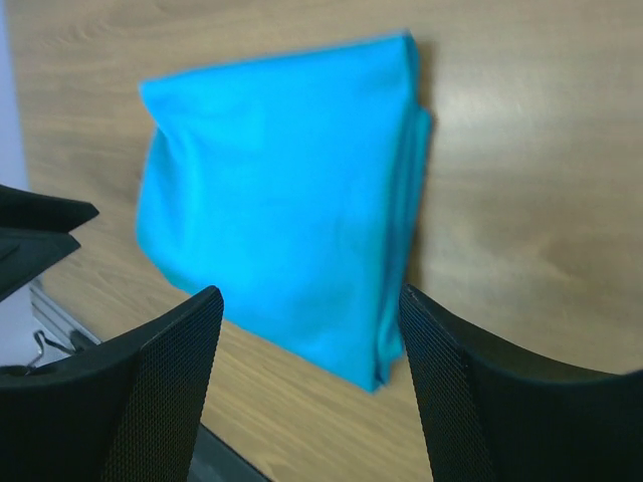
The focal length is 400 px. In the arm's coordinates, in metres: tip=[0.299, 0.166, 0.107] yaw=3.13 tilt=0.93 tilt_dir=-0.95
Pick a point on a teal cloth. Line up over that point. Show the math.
Teal cloth: pixel (282, 186)
Spot straight below the gripper: (417, 254)
Offset right in the image: about -0.076 m
Offset up in the image: about 0.038 m
Image right, in the arm's axes = (cos(yaw), sin(yaw)) = (cos(3.13), sin(3.13)) = (-1.000, 0.012)
Image up, in the arm's axes = (-sin(yaw), cos(yaw)) = (-0.012, -1.000)
Move = offset right * image right + offset up * image up = -0.076 * (-1.000, 0.012) + 0.038 * (-0.012, -1.000) = (0.076, -0.039) m
Target = tip + move = (0.299, 0.166) + (0.076, -0.039) = (0.375, 0.127) m
Distance to move = sqrt(0.076^2 + (-0.039)^2) = 0.085 m
Lined up before moving (within 0.02 m)? 0.085 >= 0.02, so no
